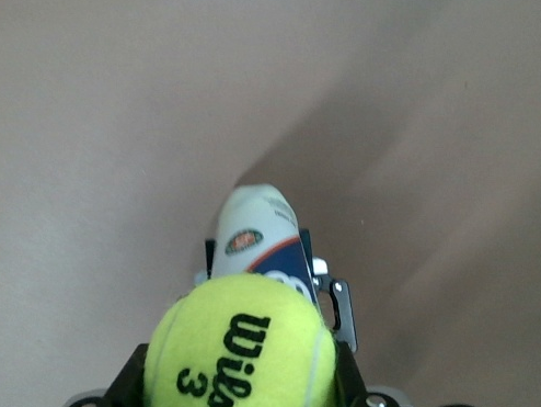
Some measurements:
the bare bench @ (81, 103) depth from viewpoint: 37 centimeters.
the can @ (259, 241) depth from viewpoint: 30 centimeters.
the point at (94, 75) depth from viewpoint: 36 centimeters.
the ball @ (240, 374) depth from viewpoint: 12 centimeters.
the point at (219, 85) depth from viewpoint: 37 centimeters.
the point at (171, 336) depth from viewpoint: 13 centimeters.
